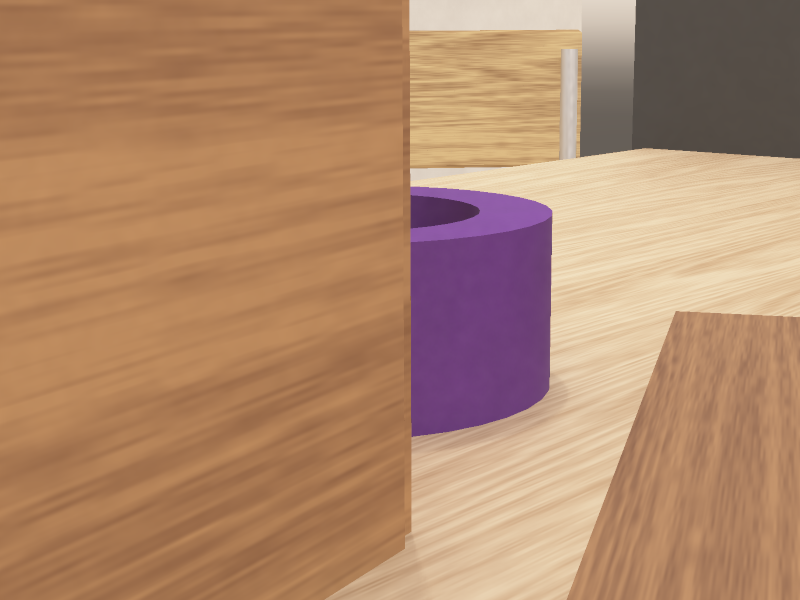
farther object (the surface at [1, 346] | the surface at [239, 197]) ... the surface at [239, 197]
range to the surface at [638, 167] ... 93cm
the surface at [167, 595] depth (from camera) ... 21cm
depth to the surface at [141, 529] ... 20cm
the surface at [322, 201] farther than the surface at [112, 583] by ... 4cm
